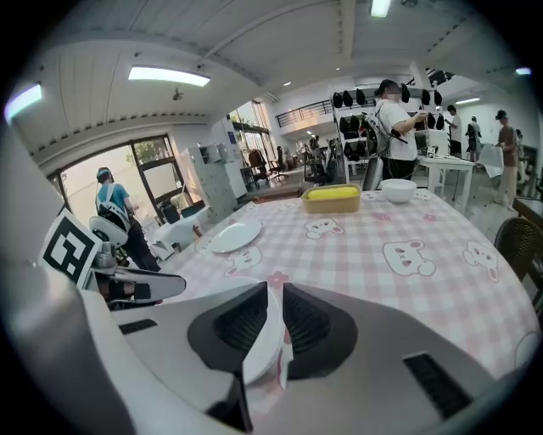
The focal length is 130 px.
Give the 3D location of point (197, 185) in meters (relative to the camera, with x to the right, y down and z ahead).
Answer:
(-1.825, -0.830, 2.739)

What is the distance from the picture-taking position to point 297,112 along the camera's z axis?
4.862 metres

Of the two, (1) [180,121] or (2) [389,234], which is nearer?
(2) [389,234]

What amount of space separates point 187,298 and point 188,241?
1015 millimetres

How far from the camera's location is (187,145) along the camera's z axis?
268.2cm

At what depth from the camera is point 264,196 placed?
330.3cm

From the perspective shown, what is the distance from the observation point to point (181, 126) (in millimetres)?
2435

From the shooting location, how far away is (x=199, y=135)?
292.4cm

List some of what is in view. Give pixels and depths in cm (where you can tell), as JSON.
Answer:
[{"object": "small white bowl", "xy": [398, 189]}, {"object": "yellow dish", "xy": [332, 194], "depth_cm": 33.0}]

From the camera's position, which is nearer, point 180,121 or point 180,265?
point 180,265

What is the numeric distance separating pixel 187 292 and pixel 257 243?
0.609 feet

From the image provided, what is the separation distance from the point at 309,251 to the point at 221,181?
3.478 meters

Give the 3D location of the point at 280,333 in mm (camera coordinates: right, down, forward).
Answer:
(7, 119, 110)

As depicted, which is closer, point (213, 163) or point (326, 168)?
point (326, 168)

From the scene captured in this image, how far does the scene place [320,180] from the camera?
2.391 meters

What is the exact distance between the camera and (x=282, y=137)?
18.755ft

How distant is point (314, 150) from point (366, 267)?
4.253m

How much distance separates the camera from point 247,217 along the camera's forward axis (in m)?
0.487
